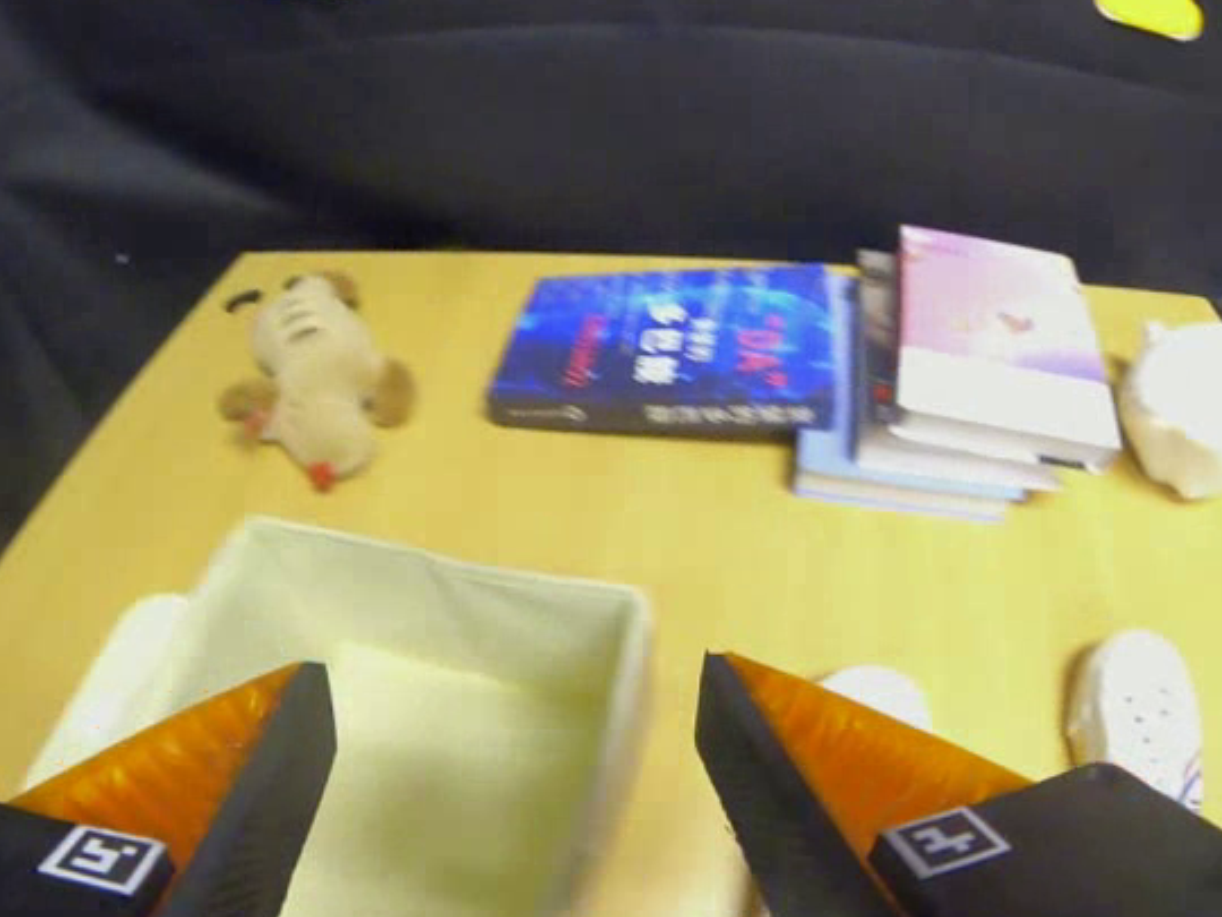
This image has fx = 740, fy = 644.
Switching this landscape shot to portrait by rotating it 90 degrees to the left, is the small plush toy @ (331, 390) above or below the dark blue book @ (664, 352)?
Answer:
Below.
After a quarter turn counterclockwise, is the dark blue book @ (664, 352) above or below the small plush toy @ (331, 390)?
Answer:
Above.
